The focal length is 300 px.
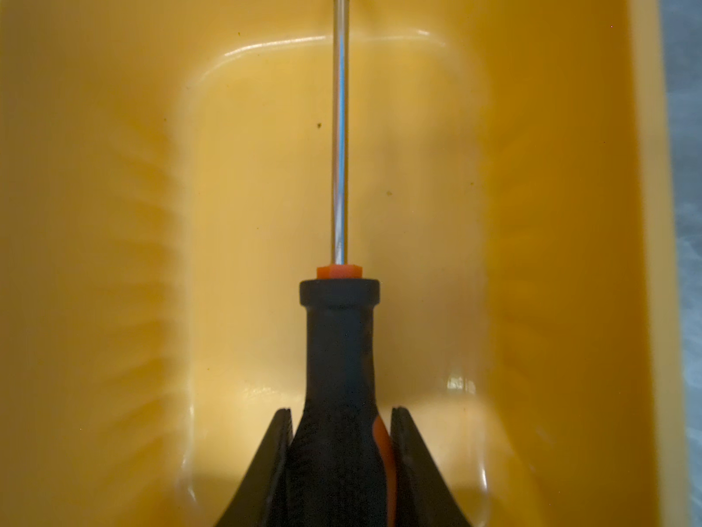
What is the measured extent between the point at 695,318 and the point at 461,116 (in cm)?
11.8

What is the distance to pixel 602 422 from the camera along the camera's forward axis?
0.071 m

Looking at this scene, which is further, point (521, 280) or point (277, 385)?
point (277, 385)

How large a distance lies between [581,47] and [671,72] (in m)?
0.089

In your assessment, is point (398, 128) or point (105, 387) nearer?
point (105, 387)

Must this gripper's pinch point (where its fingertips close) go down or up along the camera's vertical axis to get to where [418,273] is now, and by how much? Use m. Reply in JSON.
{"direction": "up", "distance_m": 0.044}

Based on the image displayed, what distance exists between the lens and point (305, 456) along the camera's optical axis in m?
0.077

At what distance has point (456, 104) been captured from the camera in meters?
0.124

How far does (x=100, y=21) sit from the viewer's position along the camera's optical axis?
96 millimetres

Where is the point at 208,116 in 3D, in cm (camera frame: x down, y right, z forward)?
(-6.4, -6.6, 13.5)

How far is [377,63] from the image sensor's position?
5.05 inches

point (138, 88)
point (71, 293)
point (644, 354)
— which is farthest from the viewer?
point (138, 88)

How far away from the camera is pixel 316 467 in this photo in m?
0.071

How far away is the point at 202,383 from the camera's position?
0.135 m

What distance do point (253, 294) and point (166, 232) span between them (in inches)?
1.77

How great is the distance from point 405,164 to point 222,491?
0.158 m

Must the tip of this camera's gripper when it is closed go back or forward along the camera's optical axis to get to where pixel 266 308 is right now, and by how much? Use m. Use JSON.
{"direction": "forward", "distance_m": 0.038}

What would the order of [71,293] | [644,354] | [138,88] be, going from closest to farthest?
[644,354] < [71,293] < [138,88]

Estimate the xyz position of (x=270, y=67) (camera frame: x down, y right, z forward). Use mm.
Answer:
(-83, -37, 132)

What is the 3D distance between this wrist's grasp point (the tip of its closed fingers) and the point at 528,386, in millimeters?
63

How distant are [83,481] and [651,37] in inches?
7.36

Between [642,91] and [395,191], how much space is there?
3.18 inches

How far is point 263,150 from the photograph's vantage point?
0.133 metres

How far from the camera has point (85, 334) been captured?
0.099m

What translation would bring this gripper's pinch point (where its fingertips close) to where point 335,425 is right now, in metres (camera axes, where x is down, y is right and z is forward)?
(-0.009, -0.003, -0.017)

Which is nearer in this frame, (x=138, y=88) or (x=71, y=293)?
(x=71, y=293)

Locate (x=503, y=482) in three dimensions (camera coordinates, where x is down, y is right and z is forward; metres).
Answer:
(0.080, 0.060, 0.118)
